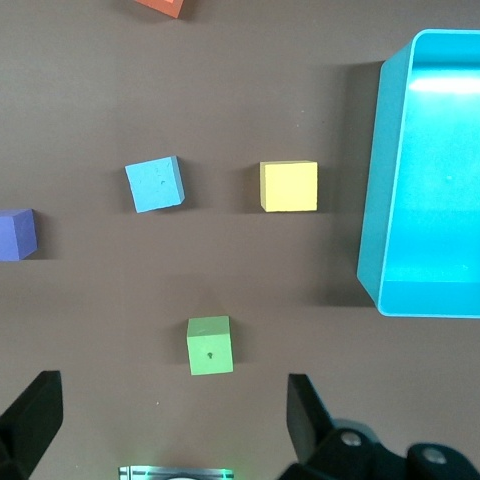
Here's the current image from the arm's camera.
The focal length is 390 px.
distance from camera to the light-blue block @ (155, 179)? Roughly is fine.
Approximately 48 centimeters.
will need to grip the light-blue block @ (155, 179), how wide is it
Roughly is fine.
Approximately 6 centimeters.
